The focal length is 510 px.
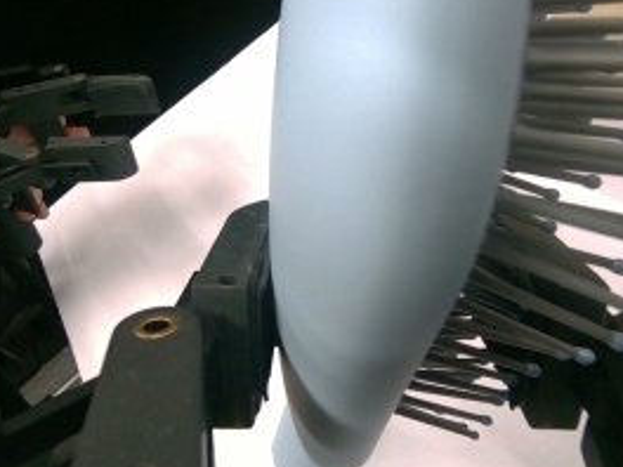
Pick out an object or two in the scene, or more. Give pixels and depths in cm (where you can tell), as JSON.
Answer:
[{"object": "hairbrush", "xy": [381, 159], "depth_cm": 5.0}, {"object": "bristles", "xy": [591, 159]}]

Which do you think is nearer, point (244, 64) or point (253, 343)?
point (253, 343)

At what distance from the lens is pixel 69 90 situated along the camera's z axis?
317 mm

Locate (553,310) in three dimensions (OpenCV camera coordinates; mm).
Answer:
(34, 11, 70)

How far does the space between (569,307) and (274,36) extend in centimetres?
48.9

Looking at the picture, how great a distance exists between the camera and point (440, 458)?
0.642 ft

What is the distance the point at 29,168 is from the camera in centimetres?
26.3

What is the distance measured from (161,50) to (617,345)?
105.0 centimetres

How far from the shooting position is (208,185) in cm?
39.2

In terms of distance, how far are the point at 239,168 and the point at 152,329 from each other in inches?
12.65

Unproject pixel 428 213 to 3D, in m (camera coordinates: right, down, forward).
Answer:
(0.012, -0.002, 0.052)

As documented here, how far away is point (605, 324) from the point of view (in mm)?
68

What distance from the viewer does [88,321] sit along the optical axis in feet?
1.147

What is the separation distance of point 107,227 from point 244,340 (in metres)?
0.373

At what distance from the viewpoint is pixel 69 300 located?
37.5 centimetres

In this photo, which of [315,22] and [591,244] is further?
[591,244]

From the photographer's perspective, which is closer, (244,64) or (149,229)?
(149,229)

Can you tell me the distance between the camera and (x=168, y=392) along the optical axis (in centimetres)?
6.0
